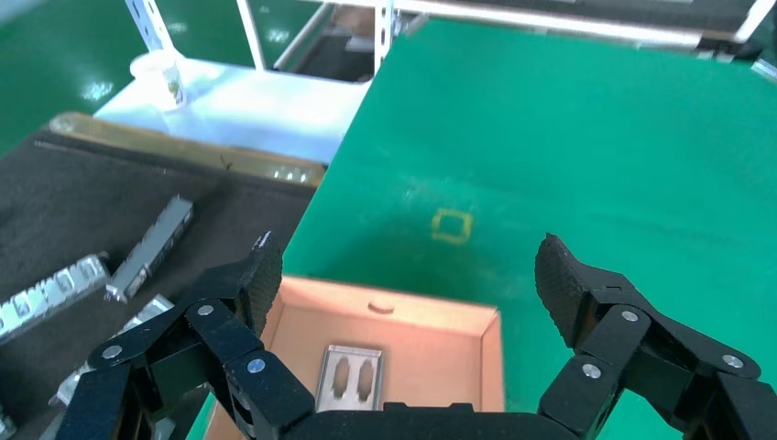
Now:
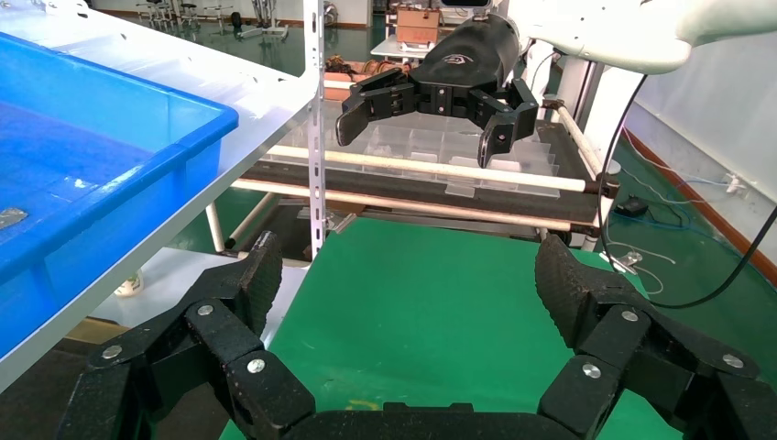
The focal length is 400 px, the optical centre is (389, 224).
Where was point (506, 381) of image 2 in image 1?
[629, 200]
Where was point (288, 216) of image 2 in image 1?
[335, 48]
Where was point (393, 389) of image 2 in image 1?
[488, 199]
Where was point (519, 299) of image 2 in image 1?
[643, 111]
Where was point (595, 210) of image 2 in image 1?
[745, 13]
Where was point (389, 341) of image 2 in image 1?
[481, 151]
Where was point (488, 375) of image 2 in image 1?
[606, 192]
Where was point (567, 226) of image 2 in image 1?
[696, 41]
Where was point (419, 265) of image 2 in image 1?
[512, 70]
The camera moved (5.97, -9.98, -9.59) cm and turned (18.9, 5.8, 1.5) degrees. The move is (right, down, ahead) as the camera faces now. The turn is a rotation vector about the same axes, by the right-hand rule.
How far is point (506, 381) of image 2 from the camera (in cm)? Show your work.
In image 1: (629, 200)
Lens distortion: small
Corrected for the turn = (629, 200) rotated by (-18.9, -5.8, -1.5) degrees = (584, 327)
Shift in x = 584 - 506 = 78 px
Pixels from centre = 584 - 389 = 195 px
Depth = (focal length * move right - pixels from centre * move ahead) / shift = (400 * 5.97 - 195 * (-9.59)) / 78 = (2388 - (-1870.05)) / 78 = 4258.05 / 78 = 54.6 cm
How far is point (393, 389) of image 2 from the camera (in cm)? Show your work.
In image 1: (488, 199)
Lens distortion: small
Corrected for the turn = (488, 199) rotated by (-18.9, -5.8, -1.5) degrees = (449, 331)
Shift in y = 331 - 389 = -58 px
Pixels from centre = 331 - 224 = 107 px
Depth = (focal length * move down - pixels from centre * move ahead) / shift = (400 * (-9.98) - 107 * (-9.59)) / (-58) = (-3992 - (-1026.13)) / (-58) = -2965.87 / (-58) = 51.1 cm
